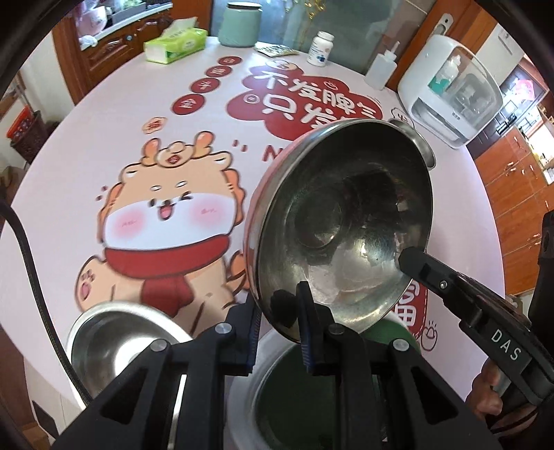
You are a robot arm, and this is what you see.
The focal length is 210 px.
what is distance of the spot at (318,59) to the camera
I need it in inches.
The depth of the spot at (318,59) is 15.8 inches.
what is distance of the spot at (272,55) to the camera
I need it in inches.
The depth of the spot at (272,55) is 15.6 inches.
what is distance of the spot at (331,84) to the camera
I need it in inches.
The depth of the spot at (331,84) is 15.4 inches.
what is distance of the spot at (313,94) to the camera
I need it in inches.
The depth of the spot at (313,94) is 13.9 inches.
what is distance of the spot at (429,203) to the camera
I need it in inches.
The depth of the spot at (429,203) is 4.5 inches.
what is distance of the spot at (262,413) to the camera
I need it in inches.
The depth of the spot at (262,413) is 5.2 inches.
